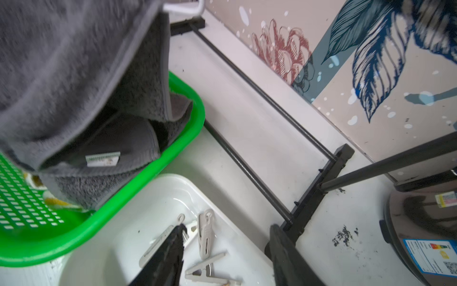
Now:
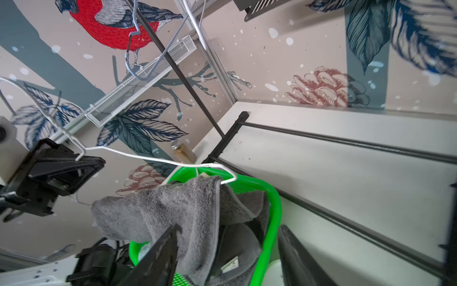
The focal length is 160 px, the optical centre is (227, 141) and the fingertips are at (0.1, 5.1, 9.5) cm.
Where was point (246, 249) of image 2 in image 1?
[137, 150]
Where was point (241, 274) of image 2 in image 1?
[117, 174]
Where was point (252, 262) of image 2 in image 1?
[139, 165]
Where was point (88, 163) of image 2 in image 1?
out of view
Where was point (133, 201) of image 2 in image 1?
out of view
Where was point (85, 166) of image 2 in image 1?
out of view
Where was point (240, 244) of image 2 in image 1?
[131, 142]
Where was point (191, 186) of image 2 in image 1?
out of view
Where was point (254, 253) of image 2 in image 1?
[146, 156]
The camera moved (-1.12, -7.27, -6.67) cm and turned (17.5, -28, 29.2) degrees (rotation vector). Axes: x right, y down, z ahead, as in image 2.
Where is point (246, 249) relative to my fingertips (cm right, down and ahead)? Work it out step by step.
Same point in image 1: (137, 150)
Lens distortion: small, but non-square pixels can throw off triangulation
Depth ≈ 28.6 cm
Right of the camera ≈ 3.5 cm
Down from the camera ≈ 18.0 cm
Offset = (right, down, depth) − fingertips = (3.5, 18.0, 28.6) − (0.1, 5.1, 9.5) = (3.4, 12.9, 19.1) cm
Is that point where the fingertips would close? no
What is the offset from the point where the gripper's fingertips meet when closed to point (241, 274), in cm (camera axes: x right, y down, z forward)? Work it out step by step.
Same point in image 1: (117, 174)
Lens distortion: small, but non-square pixels can throw off triangulation
Depth ≈ 27.2 cm
Right of the camera ≈ 2.5 cm
Down from the camera ≈ 21.1 cm
Offset = (right, down, depth) − fingertips = (2.5, 21.1, 27.2) − (0.1, 5.1, 9.5) = (2.4, 16.0, 17.7) cm
Is that point where the fingertips would close? no
